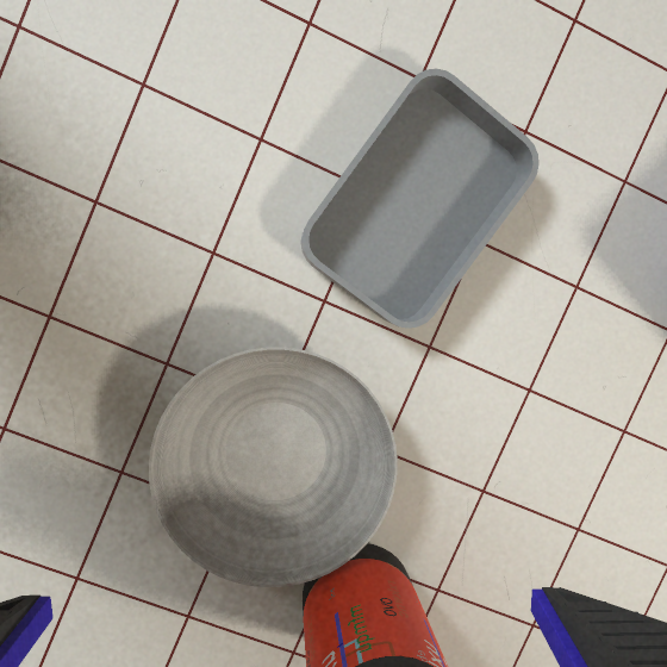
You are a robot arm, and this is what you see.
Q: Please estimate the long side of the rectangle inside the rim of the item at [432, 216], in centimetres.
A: 9.1
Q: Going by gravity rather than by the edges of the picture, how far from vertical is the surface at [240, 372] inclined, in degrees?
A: 49
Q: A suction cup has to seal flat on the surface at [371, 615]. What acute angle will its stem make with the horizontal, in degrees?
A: 0
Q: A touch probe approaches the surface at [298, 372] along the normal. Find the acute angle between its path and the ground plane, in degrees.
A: 52
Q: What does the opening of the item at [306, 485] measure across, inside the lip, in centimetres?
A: 10.0
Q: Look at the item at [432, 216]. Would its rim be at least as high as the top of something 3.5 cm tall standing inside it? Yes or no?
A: No
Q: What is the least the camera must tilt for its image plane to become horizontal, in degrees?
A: 8
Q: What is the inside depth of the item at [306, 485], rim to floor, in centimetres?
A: 2.4
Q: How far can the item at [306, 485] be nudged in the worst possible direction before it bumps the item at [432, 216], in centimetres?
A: 2.8
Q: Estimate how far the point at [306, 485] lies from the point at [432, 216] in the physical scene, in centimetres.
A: 13.6
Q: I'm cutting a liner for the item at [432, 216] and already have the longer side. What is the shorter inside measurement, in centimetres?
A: 6.1
